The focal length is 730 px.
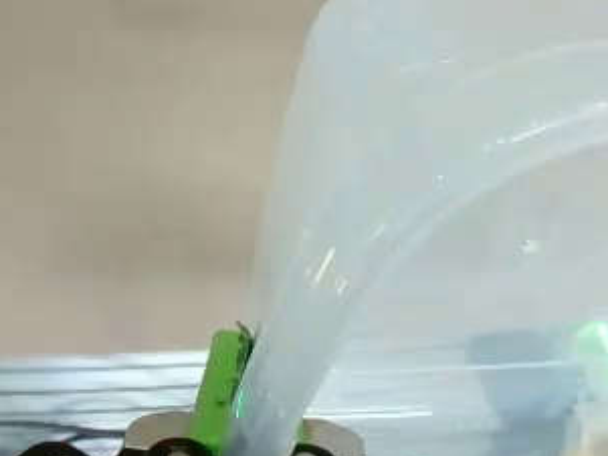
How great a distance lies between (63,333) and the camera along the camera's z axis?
1.249ft

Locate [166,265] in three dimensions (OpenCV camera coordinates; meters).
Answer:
(-0.070, 0.019, 0.370)

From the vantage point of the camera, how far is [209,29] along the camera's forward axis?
0.298 m

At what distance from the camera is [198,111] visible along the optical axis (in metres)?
0.321

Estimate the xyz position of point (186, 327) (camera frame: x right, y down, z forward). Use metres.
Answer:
(-0.064, 0.056, 0.401)

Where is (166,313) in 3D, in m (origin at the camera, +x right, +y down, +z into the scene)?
(-0.074, 0.047, 0.391)

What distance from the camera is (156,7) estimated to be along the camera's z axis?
28.5 centimetres

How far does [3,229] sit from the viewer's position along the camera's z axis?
329mm

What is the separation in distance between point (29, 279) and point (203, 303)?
95mm

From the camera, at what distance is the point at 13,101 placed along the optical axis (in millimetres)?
292

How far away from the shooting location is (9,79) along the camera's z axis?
285 millimetres

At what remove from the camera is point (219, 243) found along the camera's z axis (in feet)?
1.217

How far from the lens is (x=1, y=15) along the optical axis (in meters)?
0.267
